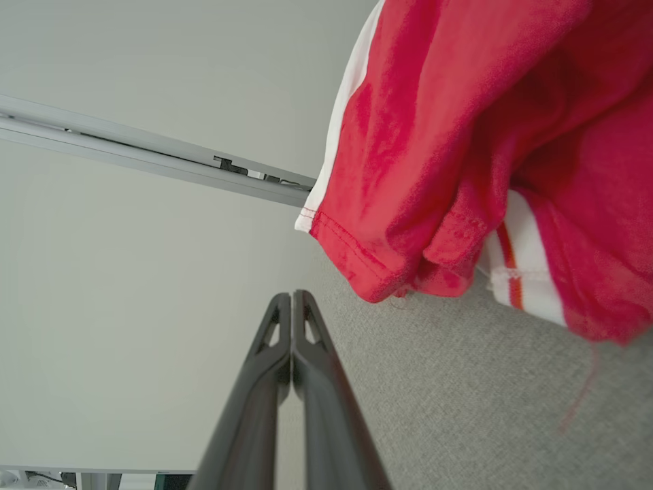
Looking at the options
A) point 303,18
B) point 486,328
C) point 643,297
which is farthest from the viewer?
point 303,18

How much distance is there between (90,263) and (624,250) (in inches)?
23.92

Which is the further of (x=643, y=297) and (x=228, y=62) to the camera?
(x=228, y=62)

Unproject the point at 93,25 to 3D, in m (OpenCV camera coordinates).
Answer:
(-0.282, -0.269, 0.366)

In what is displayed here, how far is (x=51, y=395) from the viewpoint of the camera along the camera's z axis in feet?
1.909

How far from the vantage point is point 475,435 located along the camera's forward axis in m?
0.163

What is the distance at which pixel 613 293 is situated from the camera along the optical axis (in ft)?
0.353

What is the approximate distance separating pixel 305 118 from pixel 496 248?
16.49 inches

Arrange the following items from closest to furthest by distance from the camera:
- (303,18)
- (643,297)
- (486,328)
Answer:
(643,297)
(486,328)
(303,18)

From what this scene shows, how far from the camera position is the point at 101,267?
1.646 ft

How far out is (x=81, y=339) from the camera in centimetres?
54.9

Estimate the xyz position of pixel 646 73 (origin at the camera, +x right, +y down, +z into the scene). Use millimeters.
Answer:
(94, -50, 103)

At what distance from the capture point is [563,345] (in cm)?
13.9

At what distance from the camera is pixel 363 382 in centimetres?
25.8

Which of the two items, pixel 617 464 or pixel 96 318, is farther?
pixel 96 318

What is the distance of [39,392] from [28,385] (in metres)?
0.026

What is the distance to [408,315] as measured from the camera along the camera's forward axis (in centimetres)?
23.0

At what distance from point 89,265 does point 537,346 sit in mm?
582

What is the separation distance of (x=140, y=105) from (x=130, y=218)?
0.169m

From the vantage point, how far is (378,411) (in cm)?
23.2

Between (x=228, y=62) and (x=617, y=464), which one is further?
(x=228, y=62)

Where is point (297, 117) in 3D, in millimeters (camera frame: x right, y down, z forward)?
(-43, -189, 492)

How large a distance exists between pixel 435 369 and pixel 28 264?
591 millimetres
